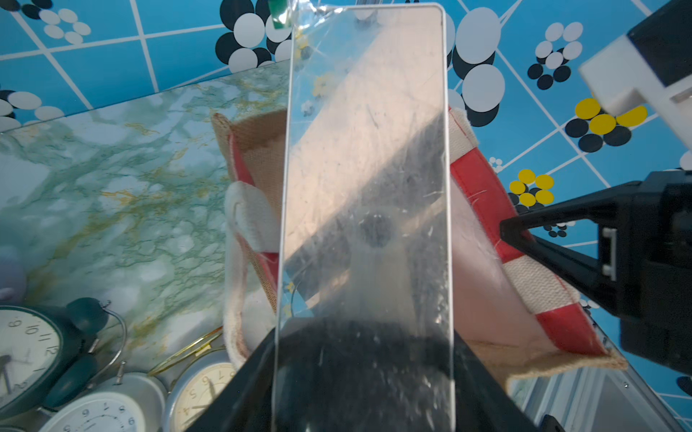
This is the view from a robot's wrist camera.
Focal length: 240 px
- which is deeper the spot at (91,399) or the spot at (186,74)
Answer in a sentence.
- In terms of distance to the camera, between the spot at (91,399) and the spot at (186,74) the larger belongs to the spot at (186,74).
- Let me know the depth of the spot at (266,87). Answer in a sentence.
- By my estimate, the spot at (266,87) is 454mm from the camera.
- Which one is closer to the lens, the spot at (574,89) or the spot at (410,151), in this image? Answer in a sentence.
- Measured from the camera, the closer of the spot at (574,89) and the spot at (410,151) is the spot at (410,151).
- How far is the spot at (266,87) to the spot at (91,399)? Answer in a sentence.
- As the crow flies, the spot at (266,87) to the spot at (91,399) is 441mm.
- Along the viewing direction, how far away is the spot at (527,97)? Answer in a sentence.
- The estimated depth of the spot at (527,97) from the camera is 402mm.
